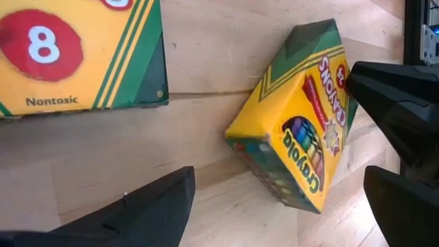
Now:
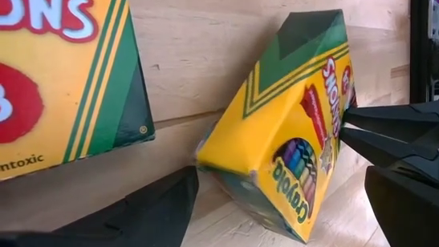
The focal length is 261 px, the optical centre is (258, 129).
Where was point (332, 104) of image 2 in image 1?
[329, 94]
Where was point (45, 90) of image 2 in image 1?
[86, 43]
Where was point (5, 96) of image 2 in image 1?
[55, 43]
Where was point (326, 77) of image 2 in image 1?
[321, 71]
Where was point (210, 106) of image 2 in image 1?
[218, 88]
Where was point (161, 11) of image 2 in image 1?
out of view
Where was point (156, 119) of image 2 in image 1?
[172, 91]
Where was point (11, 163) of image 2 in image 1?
[53, 100]
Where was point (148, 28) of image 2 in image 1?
[171, 11]
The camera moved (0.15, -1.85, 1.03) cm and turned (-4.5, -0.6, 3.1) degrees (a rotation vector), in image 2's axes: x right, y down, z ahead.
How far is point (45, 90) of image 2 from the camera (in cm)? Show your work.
Match in image 1: (86, 43)
Lens distortion: small
Without the rotation = (86, 43) rotated by (4.5, 0.6, -3.1) degrees = (80, 30)
Shift in y = 30 - 90 = -60 px
Pixels from centre = 30 - 129 = -99 px
Depth = (focal length × move down - pixels from centre × move ahead) / shift = (261 × (-1.85) - (-99) × 1.03) / (-60) = (-482.85 - (-101.97)) / (-60) = -380.88 / (-60) = 6.3 cm
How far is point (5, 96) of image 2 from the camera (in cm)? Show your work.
Match in image 1: (55, 43)
Lens distortion: small
Without the rotation = (55, 43) rotated by (4.5, 0.6, -3.1) degrees = (49, 32)
Shift in y = 32 - 96 = -64 px
Pixels from centre = 32 - 129 = -97 px
Depth = (focal length × move down - pixels from centre × move ahead) / shift = (261 × (-1.85) - (-97) × 1.03) / (-64) = (-482.85 - (-99.91)) / (-64) = -382.94 / (-64) = 6.0 cm
